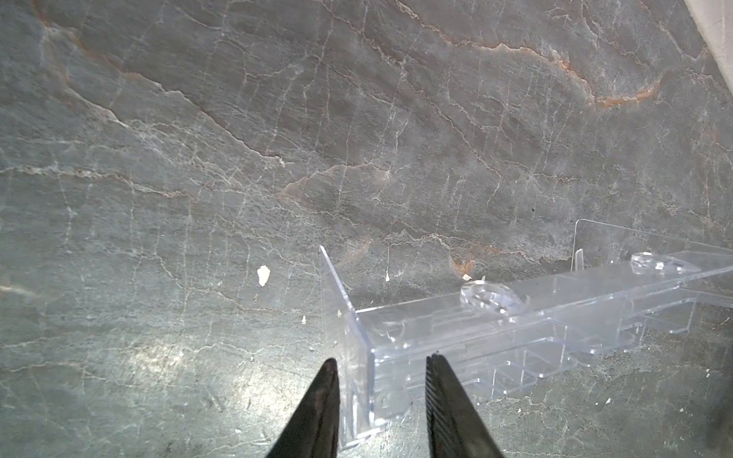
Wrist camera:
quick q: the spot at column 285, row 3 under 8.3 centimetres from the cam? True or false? False.
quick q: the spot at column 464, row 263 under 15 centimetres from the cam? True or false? False.
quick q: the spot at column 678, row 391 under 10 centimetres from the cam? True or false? False.
